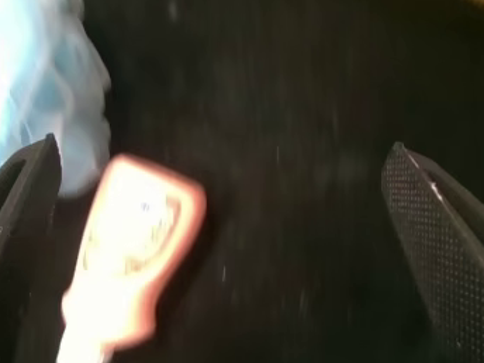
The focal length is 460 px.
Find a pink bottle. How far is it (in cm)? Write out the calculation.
Pixel: (148, 211)
Endpoints: (78, 257), (164, 287)
Size in pixels = sqrt((164 - 78)^2 + (287 - 257)^2) = 91 px
True size: about 4.9 cm
Distance = focal length * true size / size in pixels = 460 * 4.9 / 91 = 24.8 cm
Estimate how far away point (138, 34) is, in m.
0.254
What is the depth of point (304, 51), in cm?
22.6
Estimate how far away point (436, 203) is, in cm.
10.0
